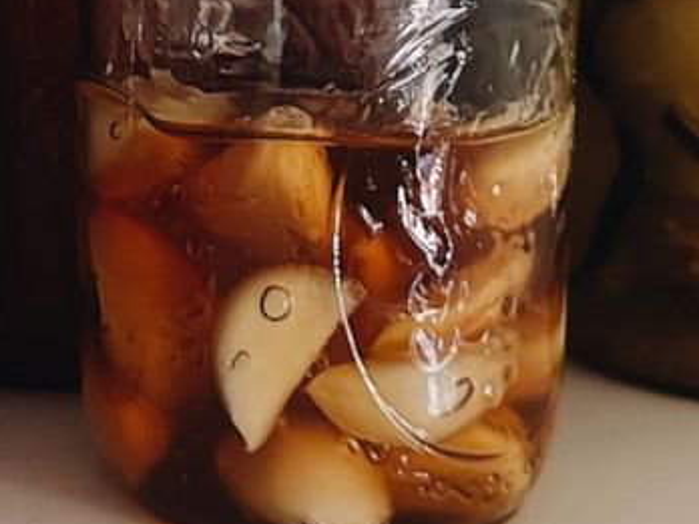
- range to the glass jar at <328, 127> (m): 0.506
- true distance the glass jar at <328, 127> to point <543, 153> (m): 0.043
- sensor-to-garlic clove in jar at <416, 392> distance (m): 0.506
